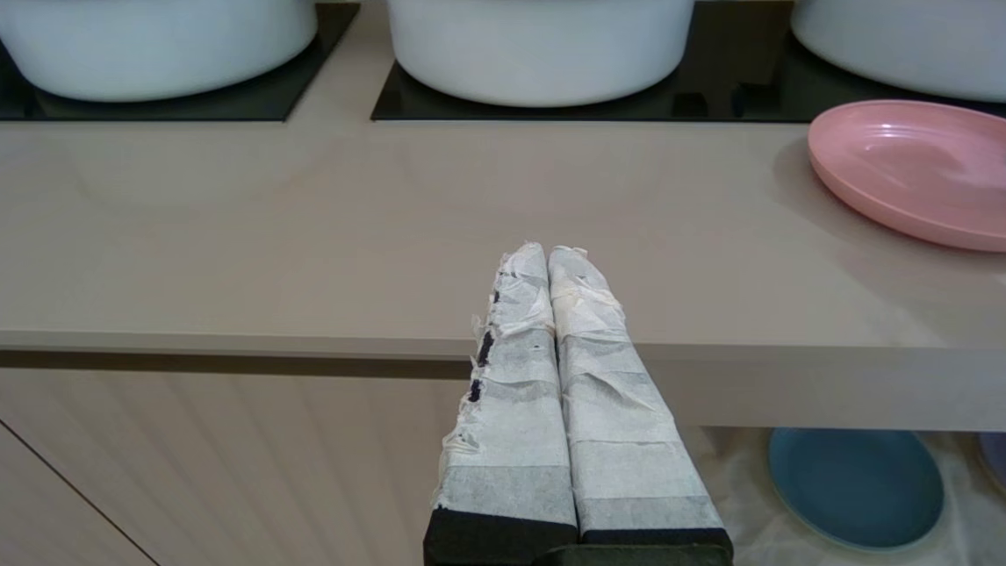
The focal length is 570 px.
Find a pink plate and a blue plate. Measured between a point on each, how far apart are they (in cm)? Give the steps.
Pink plate: pixel (905, 155), depth ≈ 45.4 cm
Blue plate: pixel (858, 480), depth ≈ 66.9 cm
Gap in the image plane ≈ 34.6 cm
Depth gap = 66.9 − 45.4 = 21.5 cm
Straight-line distance = √(gap in the image plane² + depth gap²) = √(34.6² + 21.5²) = 40.7 cm
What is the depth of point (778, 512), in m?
0.66
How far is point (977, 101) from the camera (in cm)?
51.3
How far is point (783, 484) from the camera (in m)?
0.67
